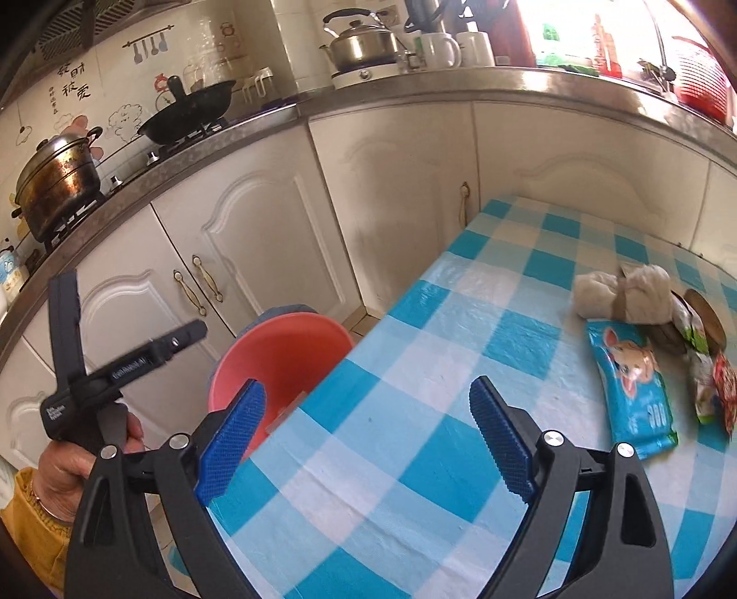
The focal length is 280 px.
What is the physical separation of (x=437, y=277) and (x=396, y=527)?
230mm

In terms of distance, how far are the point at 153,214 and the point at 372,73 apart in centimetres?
63.5

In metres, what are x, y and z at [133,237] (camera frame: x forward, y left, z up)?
(0.393, 0.455, 0.132)

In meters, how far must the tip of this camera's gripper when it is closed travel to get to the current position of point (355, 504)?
0.088

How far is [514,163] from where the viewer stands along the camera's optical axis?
37.0 cm

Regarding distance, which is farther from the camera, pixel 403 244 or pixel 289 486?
pixel 403 244

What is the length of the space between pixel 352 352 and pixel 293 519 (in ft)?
0.468

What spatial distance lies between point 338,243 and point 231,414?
772mm

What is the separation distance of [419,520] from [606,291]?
0.718 ft

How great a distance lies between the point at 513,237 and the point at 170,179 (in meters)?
0.583

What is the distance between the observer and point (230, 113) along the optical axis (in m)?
0.764

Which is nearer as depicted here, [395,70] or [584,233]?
[584,233]

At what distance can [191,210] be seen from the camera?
0.472 m

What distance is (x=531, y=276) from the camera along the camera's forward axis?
0.258m

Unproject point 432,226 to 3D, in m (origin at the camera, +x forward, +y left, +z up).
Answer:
(0.576, -0.130, 0.167)

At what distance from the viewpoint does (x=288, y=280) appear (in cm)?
73.0

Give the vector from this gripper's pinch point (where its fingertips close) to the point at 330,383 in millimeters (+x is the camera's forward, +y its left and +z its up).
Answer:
(87, 32, -25)

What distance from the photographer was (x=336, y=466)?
165 millimetres

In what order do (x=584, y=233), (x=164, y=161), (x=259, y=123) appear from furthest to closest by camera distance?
1. (x=259, y=123)
2. (x=164, y=161)
3. (x=584, y=233)

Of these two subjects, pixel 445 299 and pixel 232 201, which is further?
pixel 232 201

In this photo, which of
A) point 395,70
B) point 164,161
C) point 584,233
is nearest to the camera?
point 584,233

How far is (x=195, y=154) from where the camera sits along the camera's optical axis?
1.353 ft

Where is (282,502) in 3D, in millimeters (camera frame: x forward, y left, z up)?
(150, 59, -131)

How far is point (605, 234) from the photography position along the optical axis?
0.284 metres

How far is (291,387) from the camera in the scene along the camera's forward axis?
1.533 ft

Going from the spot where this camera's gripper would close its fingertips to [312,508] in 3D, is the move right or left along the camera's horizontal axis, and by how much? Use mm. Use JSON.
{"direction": "left", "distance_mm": 38}

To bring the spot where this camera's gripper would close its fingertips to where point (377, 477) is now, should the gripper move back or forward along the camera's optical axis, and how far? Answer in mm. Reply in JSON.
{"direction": "forward", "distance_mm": 26}
